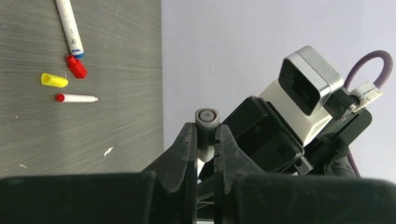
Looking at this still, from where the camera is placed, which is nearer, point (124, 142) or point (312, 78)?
point (312, 78)

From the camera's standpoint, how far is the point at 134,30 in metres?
0.54

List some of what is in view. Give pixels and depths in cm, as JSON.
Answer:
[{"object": "red-tipped pen", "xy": [77, 99], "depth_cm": 35.7}, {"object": "blue pen", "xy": [63, 0], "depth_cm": 31.8}, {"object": "small grey pen cap", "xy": [206, 118], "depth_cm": 13.3}, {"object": "red cap", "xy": [76, 66], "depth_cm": 34.7}, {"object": "yellow cap", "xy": [53, 79], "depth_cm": 31.1}]

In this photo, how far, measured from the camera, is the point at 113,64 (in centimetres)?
46.3

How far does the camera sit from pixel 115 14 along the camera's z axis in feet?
1.52

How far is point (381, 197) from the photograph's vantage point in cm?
3.3

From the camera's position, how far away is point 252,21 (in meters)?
0.68

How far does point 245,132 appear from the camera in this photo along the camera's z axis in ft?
0.74

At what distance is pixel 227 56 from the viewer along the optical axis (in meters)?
0.70

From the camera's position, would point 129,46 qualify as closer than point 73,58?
No

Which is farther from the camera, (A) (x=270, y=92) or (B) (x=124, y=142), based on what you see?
(B) (x=124, y=142)

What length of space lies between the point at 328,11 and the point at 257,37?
0.18 metres

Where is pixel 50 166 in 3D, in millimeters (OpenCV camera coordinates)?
(-167, 62, 323)

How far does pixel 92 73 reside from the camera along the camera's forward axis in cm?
40.2

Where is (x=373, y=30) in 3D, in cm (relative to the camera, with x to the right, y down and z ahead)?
(41.9, -19.7, 63.5)

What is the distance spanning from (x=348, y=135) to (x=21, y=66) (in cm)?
34.1

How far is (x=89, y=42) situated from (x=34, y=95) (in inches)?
5.01

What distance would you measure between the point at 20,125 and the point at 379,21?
0.74 meters
